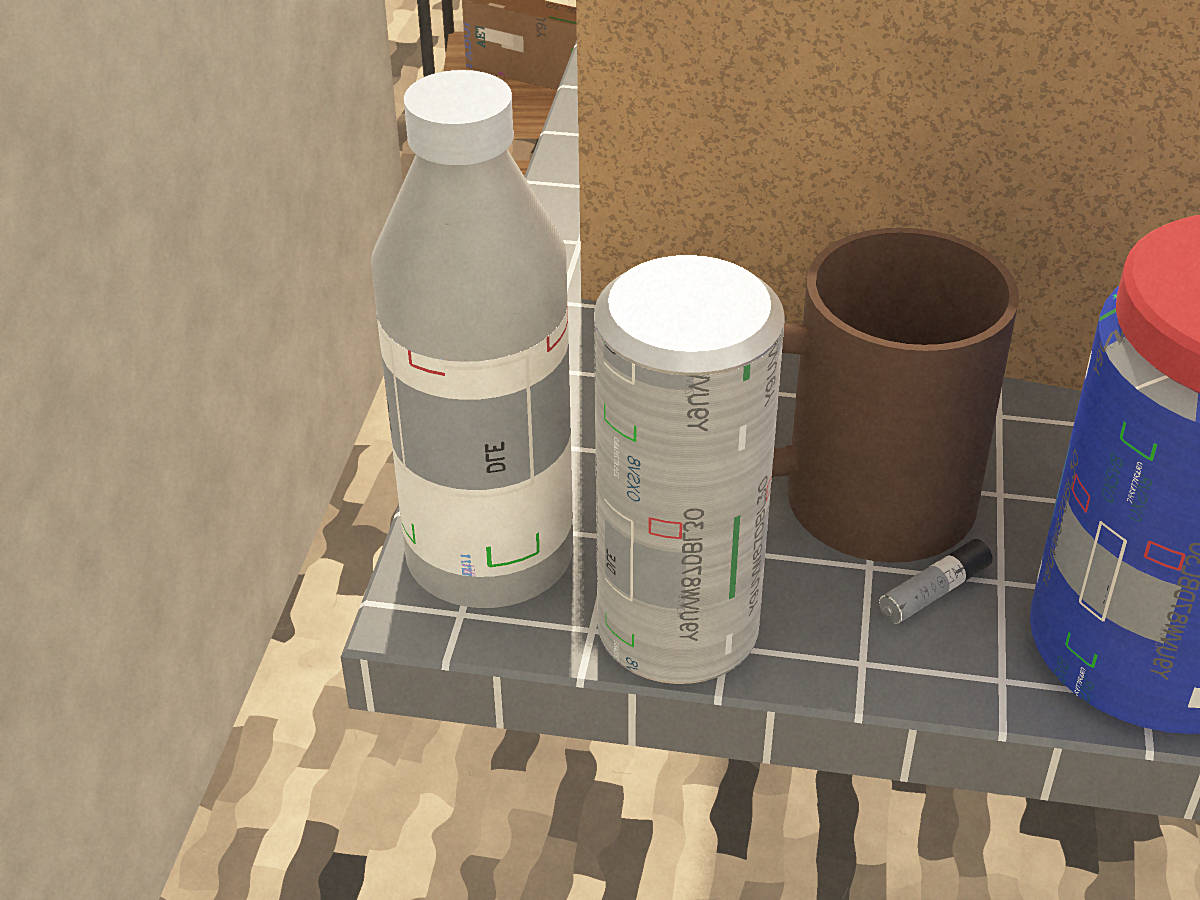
The 3D distance between the can near <684, 463> and the mug near <896, 403> comes to 10 centimetres.
The distance from the camera to the bottle near <475, 353> is 49 centimetres.
Out of the can near <684, 463> and the battery near <935, 581>, closest to the camera is the can.
The bottle near <475, 353> and the battery near <935, 581> are 18 centimetres apart.
